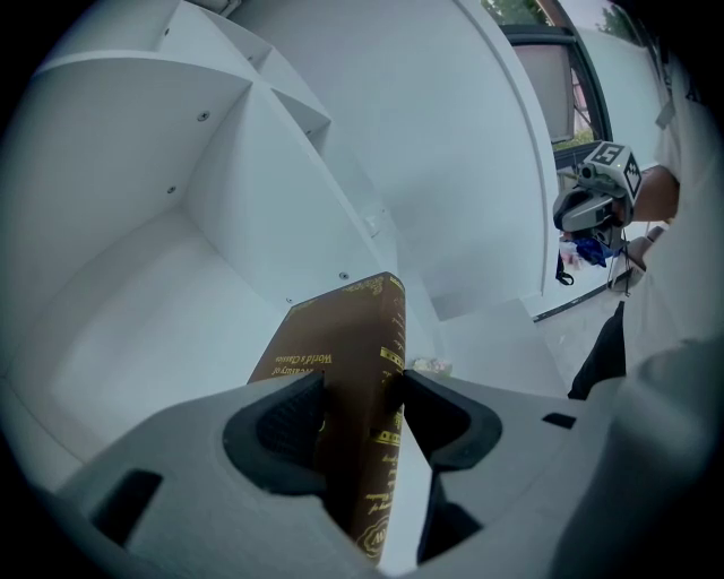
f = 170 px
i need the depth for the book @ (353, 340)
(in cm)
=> 12.2 cm
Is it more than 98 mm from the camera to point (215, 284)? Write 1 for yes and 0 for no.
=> 1
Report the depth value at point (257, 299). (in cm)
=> 29.3 cm
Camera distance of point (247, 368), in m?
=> 0.233 m
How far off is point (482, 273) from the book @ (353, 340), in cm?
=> 101.8 cm
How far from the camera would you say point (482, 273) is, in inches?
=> 33.7 in
